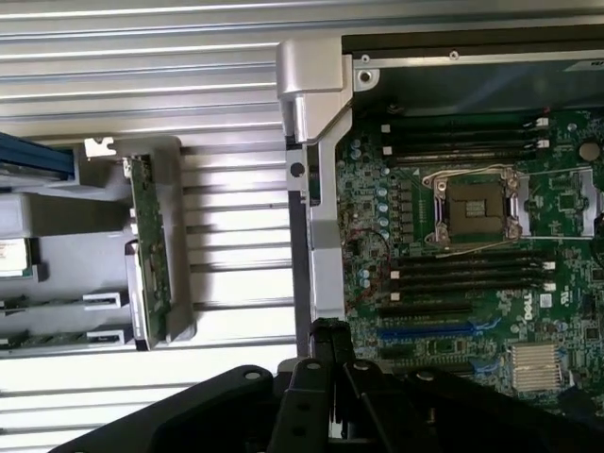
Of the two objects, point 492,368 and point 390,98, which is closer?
point 390,98

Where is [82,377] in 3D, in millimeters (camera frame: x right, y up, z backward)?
(-226, -152, -380)

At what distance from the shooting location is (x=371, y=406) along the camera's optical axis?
3.36 inches

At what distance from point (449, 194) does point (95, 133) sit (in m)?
0.357

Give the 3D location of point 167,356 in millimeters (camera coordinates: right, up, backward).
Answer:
(-137, -129, -380)

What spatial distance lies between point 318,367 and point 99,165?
0.338 meters

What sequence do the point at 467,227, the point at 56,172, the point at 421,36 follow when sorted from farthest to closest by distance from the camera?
the point at 467,227 > the point at 56,172 > the point at 421,36

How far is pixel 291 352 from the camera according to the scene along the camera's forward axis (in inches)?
14.90

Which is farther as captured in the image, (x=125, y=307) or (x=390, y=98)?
(x=125, y=307)

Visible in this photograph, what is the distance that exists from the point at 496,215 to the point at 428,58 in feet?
0.682

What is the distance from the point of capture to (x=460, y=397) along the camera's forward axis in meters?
0.092

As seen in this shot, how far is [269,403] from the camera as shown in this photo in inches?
3.86

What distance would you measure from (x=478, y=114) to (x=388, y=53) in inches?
7.57

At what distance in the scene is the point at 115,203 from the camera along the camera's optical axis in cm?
36.0

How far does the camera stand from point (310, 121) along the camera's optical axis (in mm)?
211

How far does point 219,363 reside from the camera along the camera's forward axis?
1.246ft

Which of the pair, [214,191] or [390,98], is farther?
[214,191]

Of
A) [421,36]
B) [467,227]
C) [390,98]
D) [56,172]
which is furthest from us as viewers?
[467,227]

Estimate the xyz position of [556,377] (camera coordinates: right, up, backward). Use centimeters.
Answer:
(25.1, -14.4, -36.1)

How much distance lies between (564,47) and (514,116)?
0.502 ft

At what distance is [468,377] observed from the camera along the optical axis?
1.196ft

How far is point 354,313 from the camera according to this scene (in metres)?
0.363

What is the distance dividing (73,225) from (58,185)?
71 millimetres
